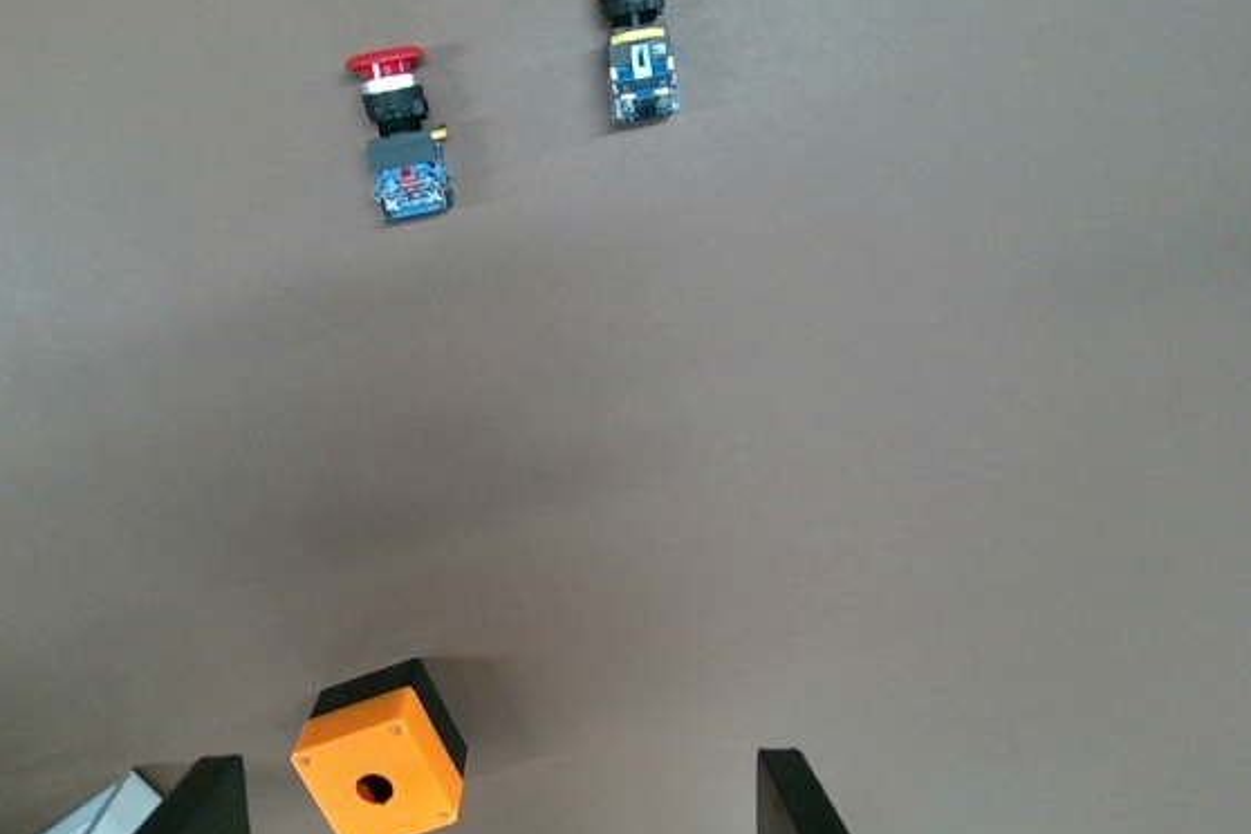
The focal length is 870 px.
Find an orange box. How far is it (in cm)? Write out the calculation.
Location: (382, 752)
Endpoints: (306, 786), (456, 732)
Apparent size = √((456 − 306)² + (786 − 732)²) = 159 px
Physical size ≈ 9.2 cm
Depth = focal length × physical size / apparent size = 870 × 9.2 / 159 = 50.3 cm
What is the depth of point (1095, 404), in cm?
48.0
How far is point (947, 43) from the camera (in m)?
0.421
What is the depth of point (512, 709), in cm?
55.1
